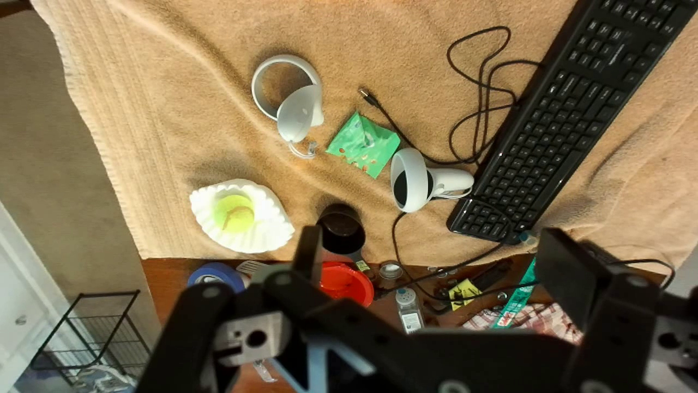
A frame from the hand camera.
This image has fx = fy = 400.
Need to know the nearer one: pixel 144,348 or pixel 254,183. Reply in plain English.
Closer: pixel 254,183
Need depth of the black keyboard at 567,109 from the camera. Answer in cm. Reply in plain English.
About 55 centimeters.
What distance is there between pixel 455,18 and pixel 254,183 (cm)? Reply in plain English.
That's roughly 36 centimeters.
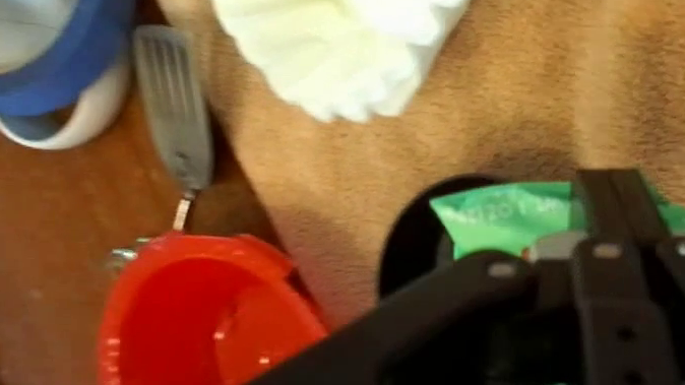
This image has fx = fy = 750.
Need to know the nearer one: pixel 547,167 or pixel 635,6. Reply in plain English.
Closer: pixel 635,6
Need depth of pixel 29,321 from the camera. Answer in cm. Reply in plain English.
About 51 centimeters.
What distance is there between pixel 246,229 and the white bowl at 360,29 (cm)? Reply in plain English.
That's roughly 13 centimeters.
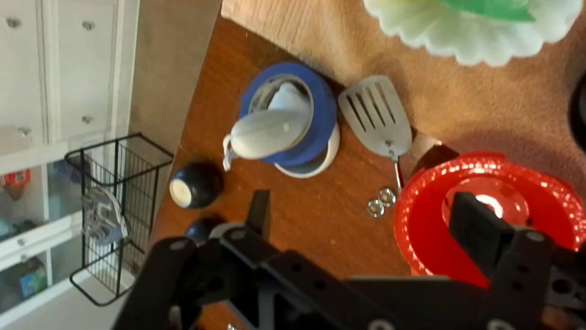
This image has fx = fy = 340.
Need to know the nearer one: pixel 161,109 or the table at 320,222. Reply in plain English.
Closer: the table at 320,222
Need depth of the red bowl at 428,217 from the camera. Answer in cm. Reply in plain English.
About 33 centimeters.
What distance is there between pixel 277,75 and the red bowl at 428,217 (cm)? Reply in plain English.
That's roughly 21 centimeters.
